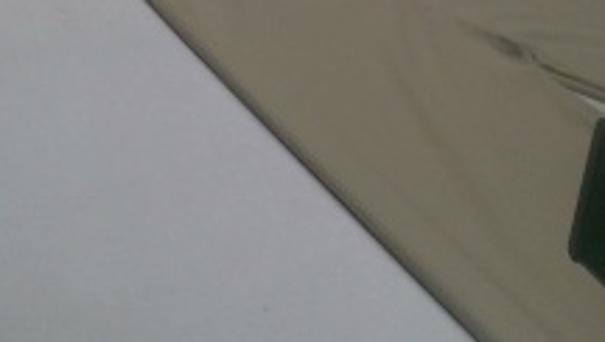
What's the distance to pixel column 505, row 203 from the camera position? 24.7 cm.
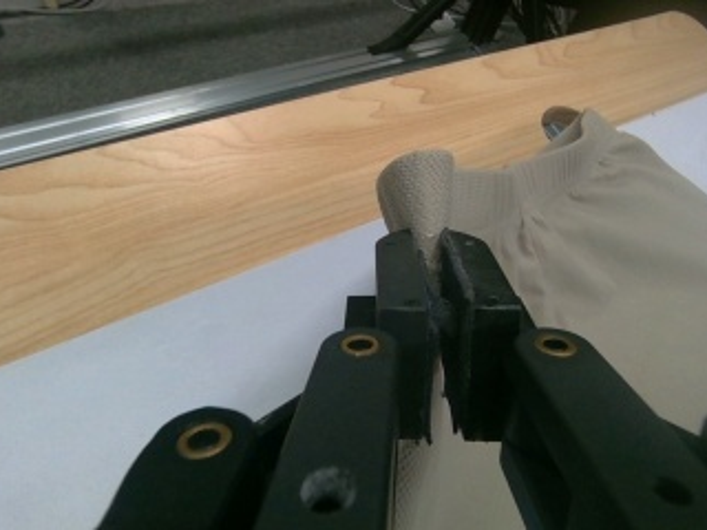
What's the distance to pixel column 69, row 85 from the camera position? 109.2 cm.
